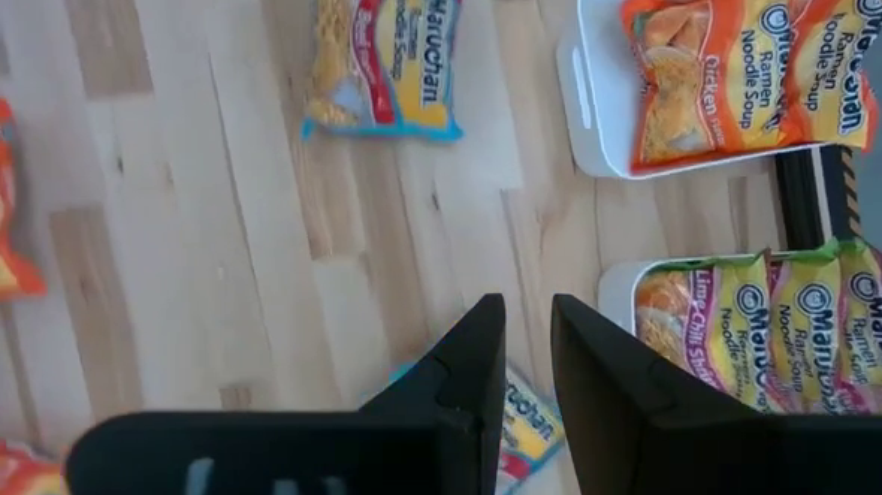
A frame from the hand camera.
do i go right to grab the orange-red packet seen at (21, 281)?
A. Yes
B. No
B
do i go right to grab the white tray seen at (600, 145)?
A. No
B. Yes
B
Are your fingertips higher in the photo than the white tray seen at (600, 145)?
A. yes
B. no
B
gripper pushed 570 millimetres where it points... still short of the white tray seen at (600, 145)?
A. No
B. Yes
A
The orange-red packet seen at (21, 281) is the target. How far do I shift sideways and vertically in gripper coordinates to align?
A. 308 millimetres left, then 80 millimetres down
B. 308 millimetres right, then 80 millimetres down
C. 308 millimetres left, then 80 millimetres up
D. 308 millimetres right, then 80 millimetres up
A
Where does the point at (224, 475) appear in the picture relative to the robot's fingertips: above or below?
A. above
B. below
B
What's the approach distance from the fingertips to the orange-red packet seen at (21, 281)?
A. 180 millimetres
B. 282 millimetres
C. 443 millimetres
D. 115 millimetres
A
